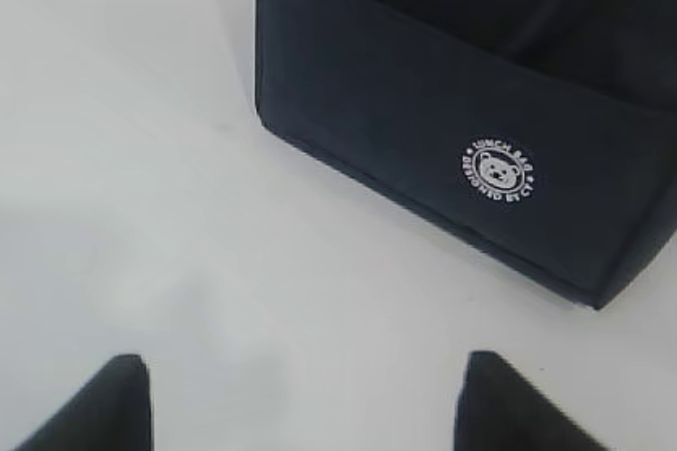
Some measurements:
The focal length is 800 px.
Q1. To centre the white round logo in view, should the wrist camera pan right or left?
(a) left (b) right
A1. (b) right

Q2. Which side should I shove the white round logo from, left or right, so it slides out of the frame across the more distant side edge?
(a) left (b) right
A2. (b) right

